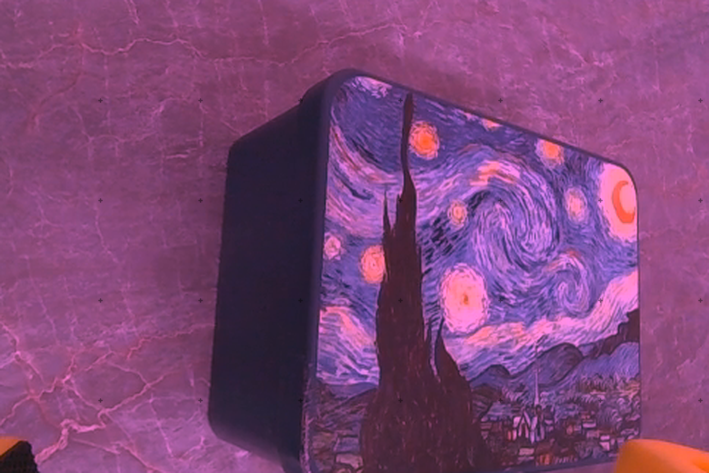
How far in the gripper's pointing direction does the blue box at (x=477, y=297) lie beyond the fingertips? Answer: Approx. 0.104 m.
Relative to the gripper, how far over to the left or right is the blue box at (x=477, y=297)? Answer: For the blue box at (x=477, y=297): 0.053 m to the right.
